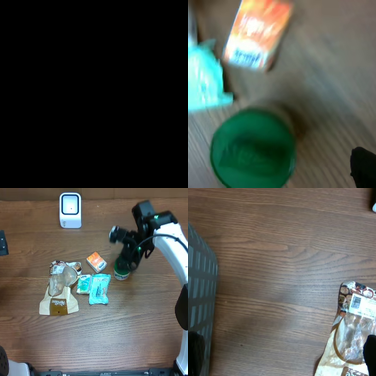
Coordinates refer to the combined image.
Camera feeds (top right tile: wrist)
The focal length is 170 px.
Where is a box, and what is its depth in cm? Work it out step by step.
Position in the image: (257, 32)
Edge pixels: (233, 23), (281, 40)
Size in the image = sqrt((281 - 233)^2 + (40 - 23)^2) = 51 px
True size ≈ 5.3 cm
Distance from the camera = focal length * true size / size in the image = 170 * 5.3 / 51 = 17.7 cm
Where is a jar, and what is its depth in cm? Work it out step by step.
Position in the image: (254, 149)
Edge pixels: (210, 148), (295, 148)
Size in the image = 295 - 210 = 85 px
True size ≈ 6.4 cm
Distance from the camera = focal length * true size / size in the image = 170 * 6.4 / 85 = 12.8 cm
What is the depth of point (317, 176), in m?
0.204
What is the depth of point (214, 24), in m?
0.207
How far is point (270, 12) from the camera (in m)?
0.171
